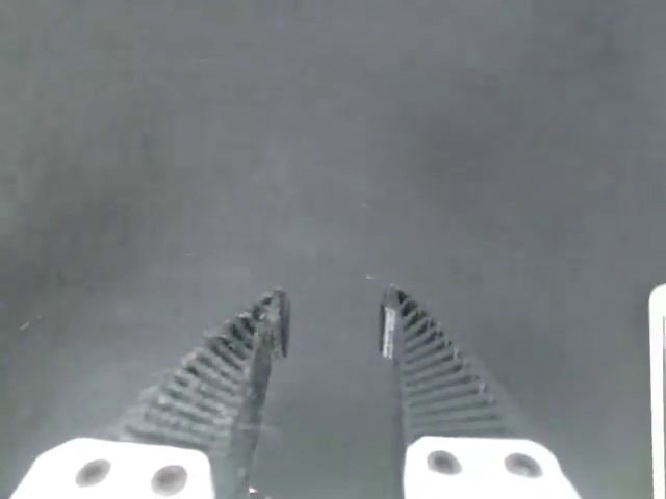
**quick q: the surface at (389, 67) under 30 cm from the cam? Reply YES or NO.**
YES

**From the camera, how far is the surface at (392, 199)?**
21 cm

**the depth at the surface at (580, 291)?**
22 cm

